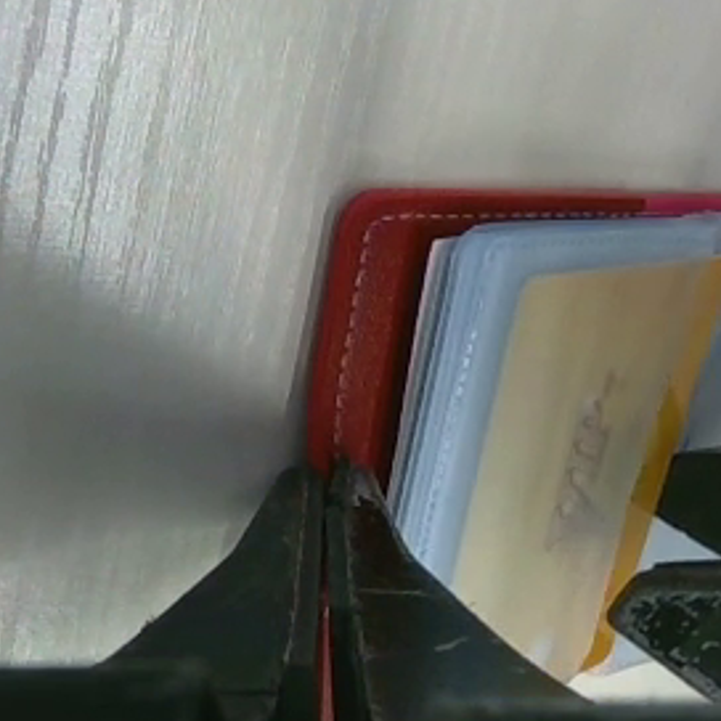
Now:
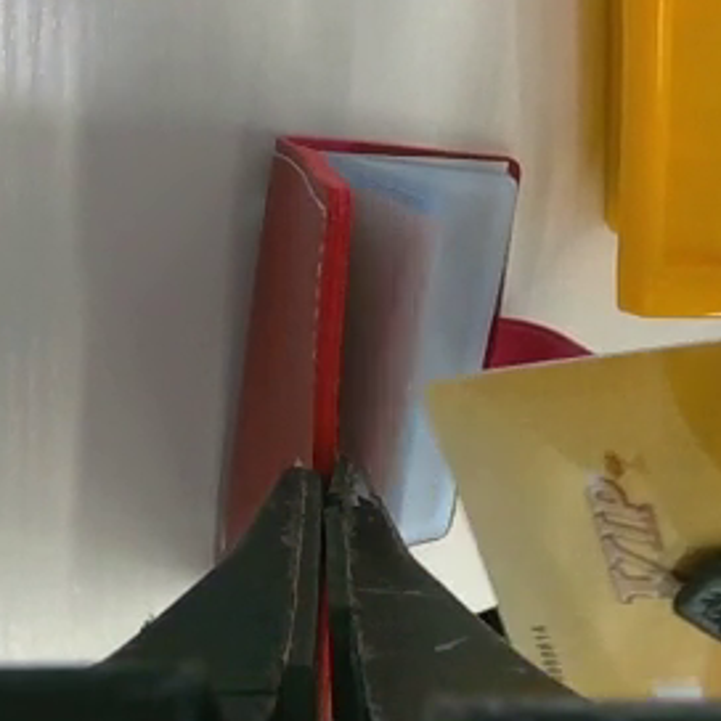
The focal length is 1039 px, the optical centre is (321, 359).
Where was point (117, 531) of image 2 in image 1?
hidden
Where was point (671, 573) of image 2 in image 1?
moved
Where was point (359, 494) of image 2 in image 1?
on the gripper
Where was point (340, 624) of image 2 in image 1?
on the gripper
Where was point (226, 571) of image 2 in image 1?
on the gripper
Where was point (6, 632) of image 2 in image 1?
out of view
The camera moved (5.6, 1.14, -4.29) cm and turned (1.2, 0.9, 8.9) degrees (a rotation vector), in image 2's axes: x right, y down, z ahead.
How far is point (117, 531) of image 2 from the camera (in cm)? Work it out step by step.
In image 1: hidden, so can't triangulate
Estimated depth ≈ 21.5 cm
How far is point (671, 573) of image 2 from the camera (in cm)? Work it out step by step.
In image 1: it moved, so can't triangulate
Estimated depth ≈ 16.6 cm
